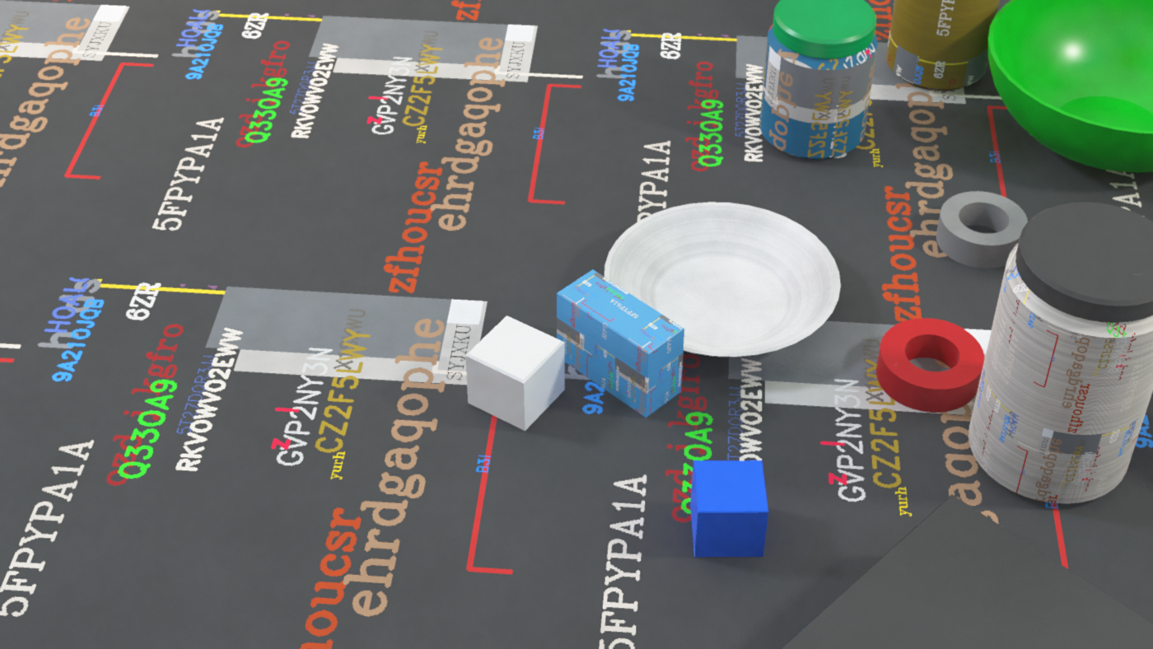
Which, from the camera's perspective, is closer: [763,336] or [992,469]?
[992,469]

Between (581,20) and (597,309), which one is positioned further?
(581,20)

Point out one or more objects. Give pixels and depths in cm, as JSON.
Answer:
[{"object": "cube", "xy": [515, 372], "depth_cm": 95.4}]

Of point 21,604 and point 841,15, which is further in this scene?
point 841,15

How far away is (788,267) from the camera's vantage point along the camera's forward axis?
1069 mm

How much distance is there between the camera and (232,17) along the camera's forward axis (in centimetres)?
129.7

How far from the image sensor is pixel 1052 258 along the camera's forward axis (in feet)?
2.82

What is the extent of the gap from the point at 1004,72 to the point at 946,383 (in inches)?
10.26

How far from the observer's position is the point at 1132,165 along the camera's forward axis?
3.650 ft

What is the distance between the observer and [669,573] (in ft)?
2.95

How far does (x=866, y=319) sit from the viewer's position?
1.05m

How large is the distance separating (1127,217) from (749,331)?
0.792ft

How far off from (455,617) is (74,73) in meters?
0.58

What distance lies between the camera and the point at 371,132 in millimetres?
1189

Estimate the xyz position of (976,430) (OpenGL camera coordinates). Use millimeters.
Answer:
(222, -59, -947)

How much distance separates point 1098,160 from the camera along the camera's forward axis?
3.660 feet

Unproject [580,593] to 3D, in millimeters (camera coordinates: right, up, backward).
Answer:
(2, -140, -890)

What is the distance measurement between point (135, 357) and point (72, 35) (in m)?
0.37
